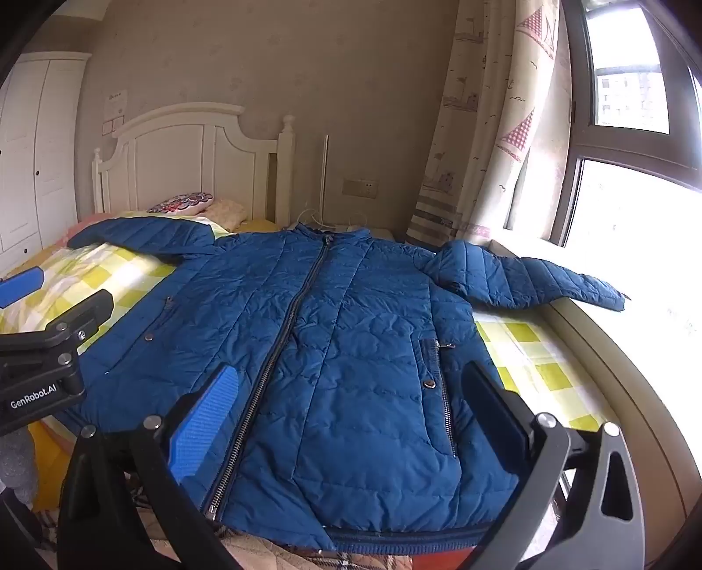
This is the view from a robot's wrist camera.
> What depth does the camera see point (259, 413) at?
Roughly 21.3 centimetres.
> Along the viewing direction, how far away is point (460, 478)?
Maybe 17.3 centimetres.
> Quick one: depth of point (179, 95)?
It's roughly 101.9 centimetres from the lens.
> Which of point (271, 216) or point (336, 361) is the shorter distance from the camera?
Point (336, 361) is nearer the lens.
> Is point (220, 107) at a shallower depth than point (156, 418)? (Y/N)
N
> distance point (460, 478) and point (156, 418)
22.3 centimetres
